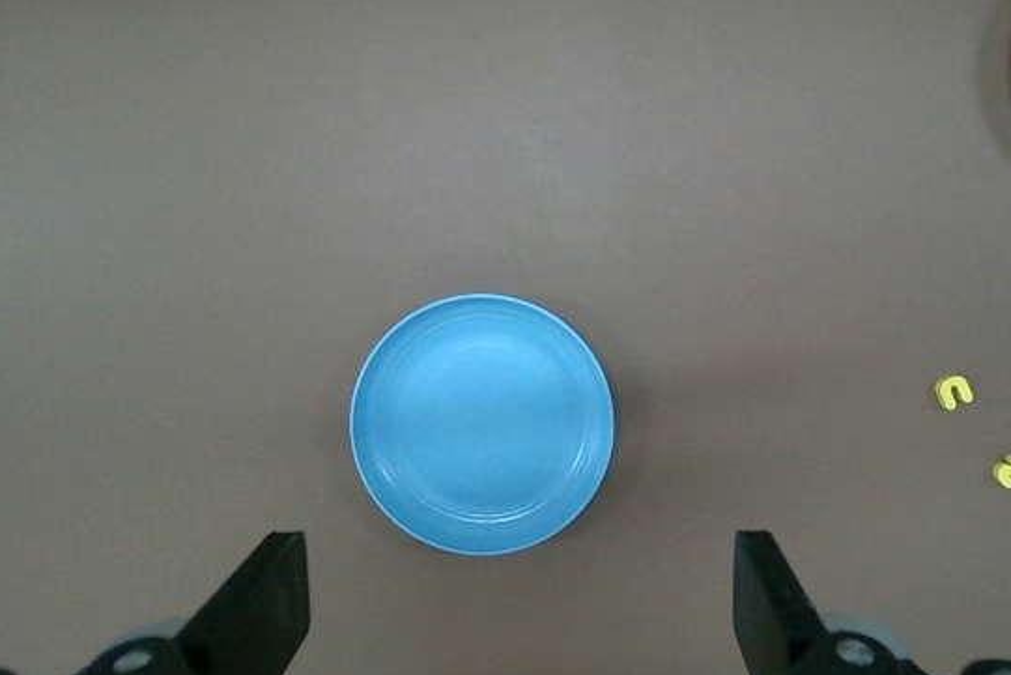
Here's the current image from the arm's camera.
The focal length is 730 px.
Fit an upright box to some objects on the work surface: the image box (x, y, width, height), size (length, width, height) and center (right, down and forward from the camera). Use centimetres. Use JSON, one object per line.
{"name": "blue plate", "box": [349, 295, 266, 260], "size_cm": [19.4, 19.3, 1.7], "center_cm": [-1.6, 6.6, 57.0]}

